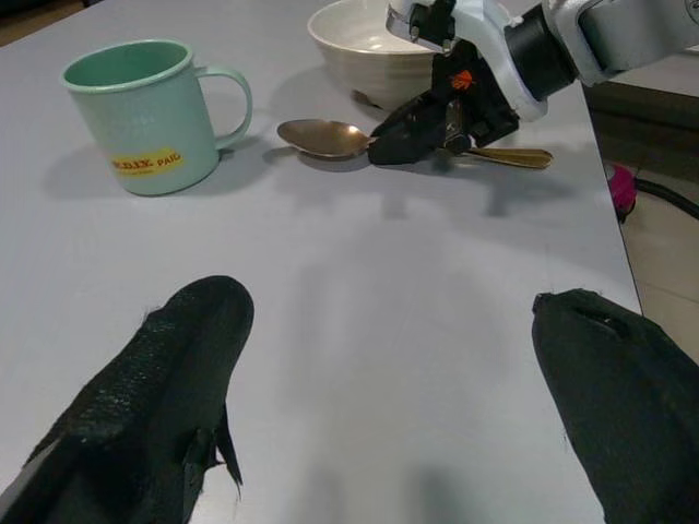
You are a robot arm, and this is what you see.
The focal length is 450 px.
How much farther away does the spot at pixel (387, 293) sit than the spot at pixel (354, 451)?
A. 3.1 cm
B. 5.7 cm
B.
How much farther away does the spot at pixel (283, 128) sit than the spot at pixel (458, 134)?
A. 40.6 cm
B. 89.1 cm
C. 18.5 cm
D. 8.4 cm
D.
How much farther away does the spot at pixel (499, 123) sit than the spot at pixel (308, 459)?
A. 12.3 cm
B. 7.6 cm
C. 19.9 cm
B.
